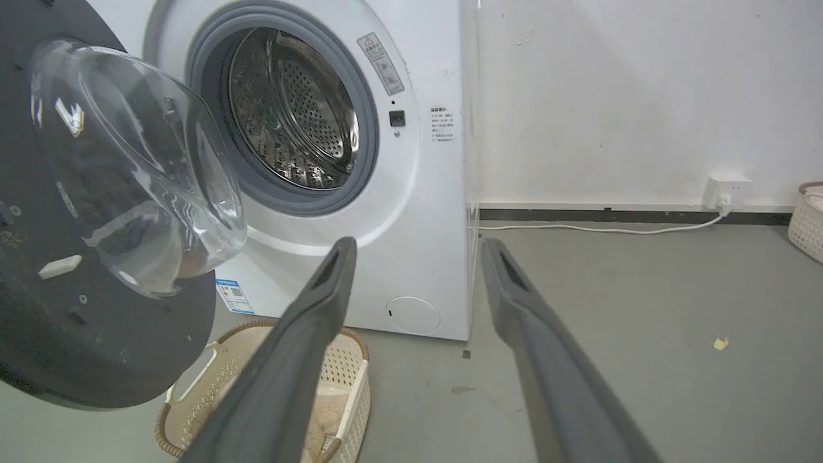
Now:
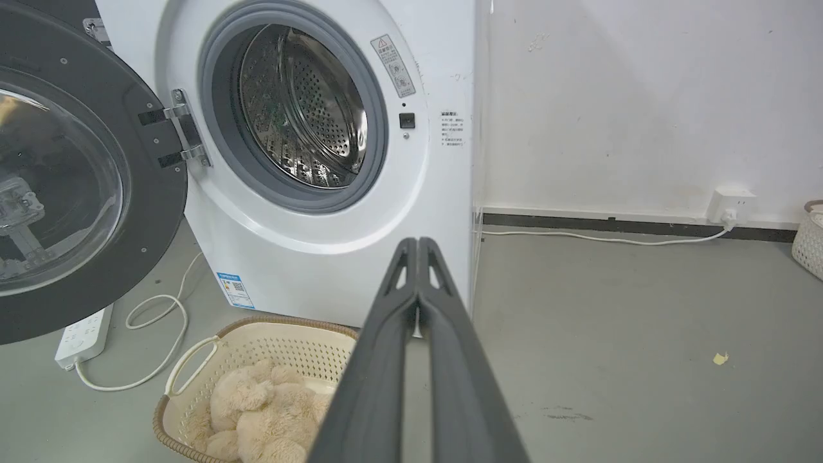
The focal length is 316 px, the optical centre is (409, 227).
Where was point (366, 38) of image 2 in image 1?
[352, 38]
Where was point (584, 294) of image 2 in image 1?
[582, 285]
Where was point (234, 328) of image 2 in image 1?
[233, 333]
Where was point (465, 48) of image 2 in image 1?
[451, 43]
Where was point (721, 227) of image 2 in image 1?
[717, 213]
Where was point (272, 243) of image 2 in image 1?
[269, 247]
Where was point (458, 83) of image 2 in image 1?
[446, 79]
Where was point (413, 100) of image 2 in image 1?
[402, 97]
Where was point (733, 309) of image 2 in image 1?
[732, 294]
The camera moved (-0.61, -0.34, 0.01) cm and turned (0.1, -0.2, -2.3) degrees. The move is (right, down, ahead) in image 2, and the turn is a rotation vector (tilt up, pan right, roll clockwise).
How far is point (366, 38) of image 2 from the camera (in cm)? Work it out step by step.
Same point in image 1: (352, 38)
Lens distortion: small
Corrected for the turn = (352, 38) rotated by (-0.1, 0.2, 2.3) degrees = (361, 37)
Disparity in x = 361 - 366 = -5 px, too small to triangulate
Depth by eye ≈ 41.5 cm
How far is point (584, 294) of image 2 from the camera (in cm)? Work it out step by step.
Same point in image 1: (582, 285)
Lens distortion: small
Corrected for the turn = (582, 285) rotated by (-0.1, 0.2, 2.3) degrees = (581, 293)
Disparity in x = 581 - 584 = -3 px, too small to triangulate
Depth by eye ≈ 78.9 cm
